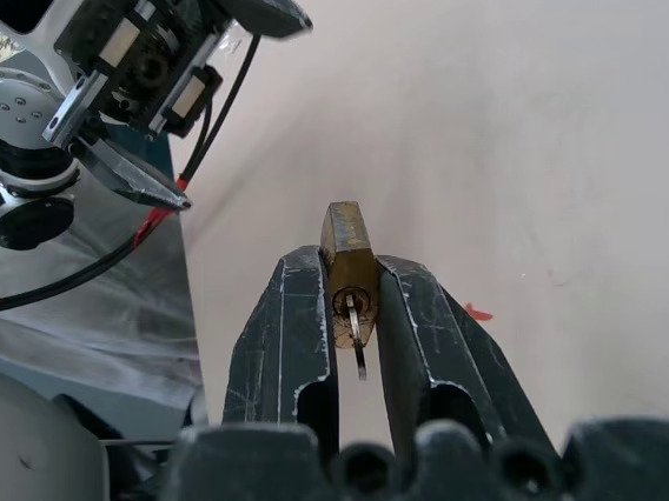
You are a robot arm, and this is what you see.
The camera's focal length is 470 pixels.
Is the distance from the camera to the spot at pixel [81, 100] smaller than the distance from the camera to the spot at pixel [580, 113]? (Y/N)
Y.
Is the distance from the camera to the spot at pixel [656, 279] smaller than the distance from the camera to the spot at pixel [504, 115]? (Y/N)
Y.
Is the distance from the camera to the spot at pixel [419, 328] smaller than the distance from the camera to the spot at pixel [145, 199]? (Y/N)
Y.
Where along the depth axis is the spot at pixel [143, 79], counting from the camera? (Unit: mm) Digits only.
185
